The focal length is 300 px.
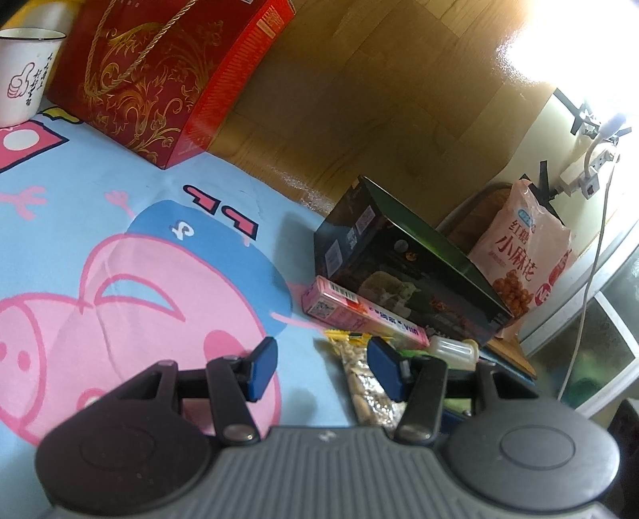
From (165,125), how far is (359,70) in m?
0.234

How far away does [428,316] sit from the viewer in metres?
0.260

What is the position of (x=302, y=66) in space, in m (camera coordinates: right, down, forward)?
(-0.029, -0.253, 0.296)

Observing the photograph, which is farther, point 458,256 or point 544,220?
point 544,220

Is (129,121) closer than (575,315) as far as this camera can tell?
Yes

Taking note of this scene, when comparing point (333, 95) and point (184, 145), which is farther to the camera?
point (333, 95)

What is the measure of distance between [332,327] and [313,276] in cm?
5.7

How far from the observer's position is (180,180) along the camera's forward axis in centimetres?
23.8

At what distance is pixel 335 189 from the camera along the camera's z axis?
1.324ft

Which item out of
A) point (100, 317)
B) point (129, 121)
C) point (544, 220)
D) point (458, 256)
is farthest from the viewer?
point (544, 220)

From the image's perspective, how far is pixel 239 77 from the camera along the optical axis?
0.245 meters

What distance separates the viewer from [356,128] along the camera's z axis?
1.153ft

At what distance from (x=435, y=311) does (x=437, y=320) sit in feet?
0.041

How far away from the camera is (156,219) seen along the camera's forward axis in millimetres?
184

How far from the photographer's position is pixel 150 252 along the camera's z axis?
16.1 centimetres

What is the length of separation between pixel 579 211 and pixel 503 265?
0.301 m

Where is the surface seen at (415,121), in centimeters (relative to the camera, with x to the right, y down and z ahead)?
(11.6, -20.1, 34.3)

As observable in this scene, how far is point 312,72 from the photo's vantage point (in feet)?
0.987

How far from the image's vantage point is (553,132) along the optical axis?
0.360 m

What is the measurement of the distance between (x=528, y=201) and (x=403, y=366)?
1.436ft

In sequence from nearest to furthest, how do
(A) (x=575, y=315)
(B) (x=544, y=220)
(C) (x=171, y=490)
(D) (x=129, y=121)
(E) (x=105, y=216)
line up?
(C) (x=171, y=490) < (E) (x=105, y=216) < (D) (x=129, y=121) < (B) (x=544, y=220) < (A) (x=575, y=315)

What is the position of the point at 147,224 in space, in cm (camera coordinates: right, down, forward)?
(-12.2, -3.4, 17.4)

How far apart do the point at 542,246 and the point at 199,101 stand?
521mm
